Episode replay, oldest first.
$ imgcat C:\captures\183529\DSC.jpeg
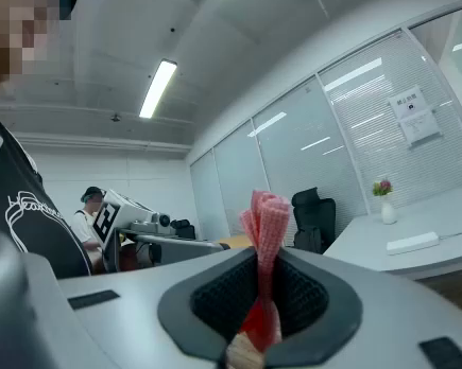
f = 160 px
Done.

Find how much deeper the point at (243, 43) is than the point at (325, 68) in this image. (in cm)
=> approximately 87 cm
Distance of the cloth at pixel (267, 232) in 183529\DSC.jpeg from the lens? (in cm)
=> approximately 9 cm
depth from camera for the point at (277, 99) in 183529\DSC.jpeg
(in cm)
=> approximately 194 cm
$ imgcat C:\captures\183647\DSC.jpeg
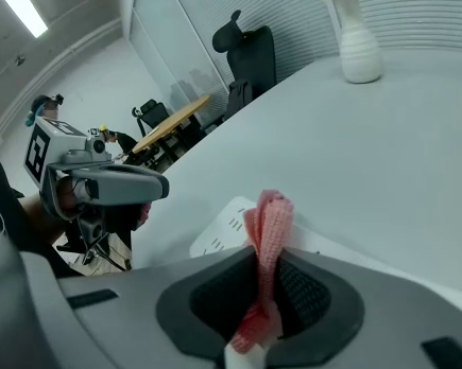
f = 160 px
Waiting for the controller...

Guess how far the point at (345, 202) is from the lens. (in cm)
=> approximately 14 cm
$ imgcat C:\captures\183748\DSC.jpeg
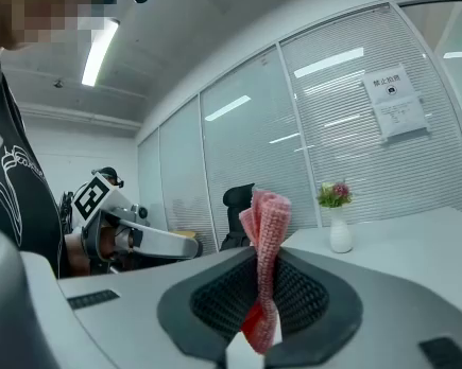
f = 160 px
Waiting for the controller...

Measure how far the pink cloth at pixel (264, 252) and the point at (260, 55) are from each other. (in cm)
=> approximately 183 cm
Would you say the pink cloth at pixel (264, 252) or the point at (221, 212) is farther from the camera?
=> the point at (221, 212)
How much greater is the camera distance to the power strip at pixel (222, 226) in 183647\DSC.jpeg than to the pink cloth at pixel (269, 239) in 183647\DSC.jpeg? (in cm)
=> approximately 8 cm
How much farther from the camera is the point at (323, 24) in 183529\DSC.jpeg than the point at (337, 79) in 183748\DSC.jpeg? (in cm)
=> 39 cm
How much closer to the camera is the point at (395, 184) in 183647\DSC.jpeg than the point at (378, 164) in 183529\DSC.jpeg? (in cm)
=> 98 cm
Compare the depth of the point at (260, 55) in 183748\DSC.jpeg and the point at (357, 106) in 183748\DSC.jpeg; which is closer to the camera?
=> the point at (357, 106) in 183748\DSC.jpeg
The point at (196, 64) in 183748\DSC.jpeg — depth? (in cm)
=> approximately 205 cm
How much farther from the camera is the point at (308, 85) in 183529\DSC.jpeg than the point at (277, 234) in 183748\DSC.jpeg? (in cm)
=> 148 cm
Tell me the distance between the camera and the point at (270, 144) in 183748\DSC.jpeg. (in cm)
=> approximately 130 cm
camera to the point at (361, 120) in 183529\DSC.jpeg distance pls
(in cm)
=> approximately 116 cm
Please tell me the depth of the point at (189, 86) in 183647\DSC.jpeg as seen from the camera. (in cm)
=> approximately 200 cm
